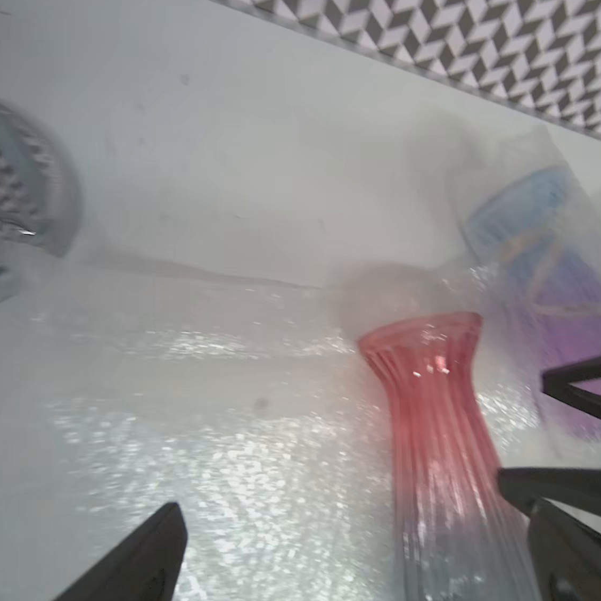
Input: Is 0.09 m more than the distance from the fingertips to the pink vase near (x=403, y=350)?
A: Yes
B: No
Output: B
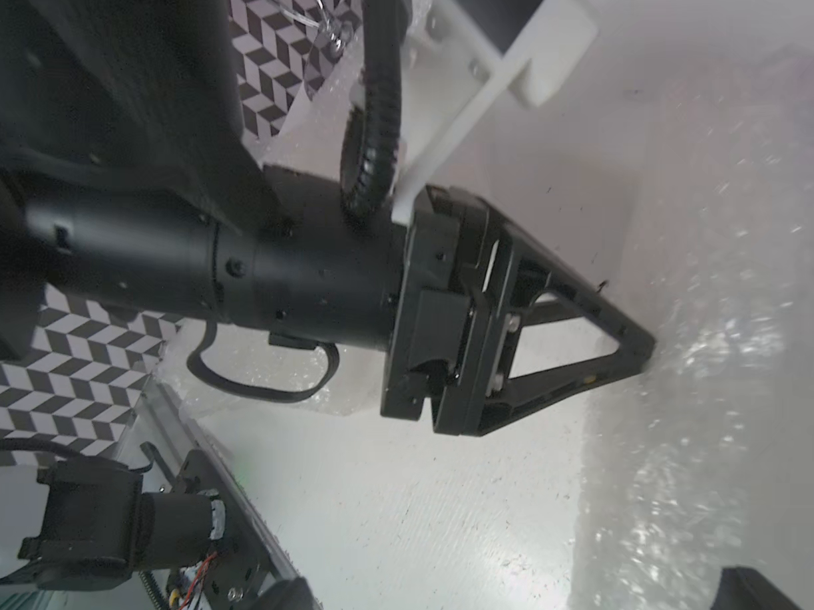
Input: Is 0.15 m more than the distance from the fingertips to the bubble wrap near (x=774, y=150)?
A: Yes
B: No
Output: B
